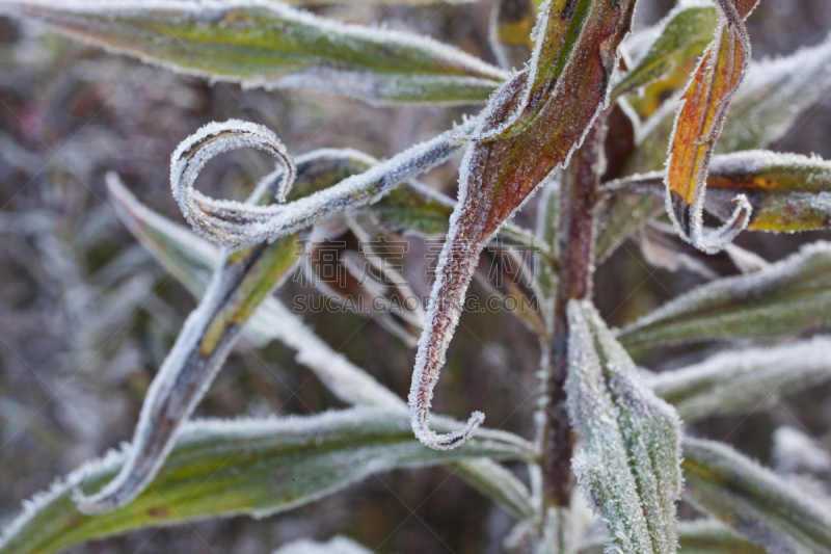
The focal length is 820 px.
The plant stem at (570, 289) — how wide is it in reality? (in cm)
about 0.5 cm
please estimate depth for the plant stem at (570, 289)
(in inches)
about 4.5 in
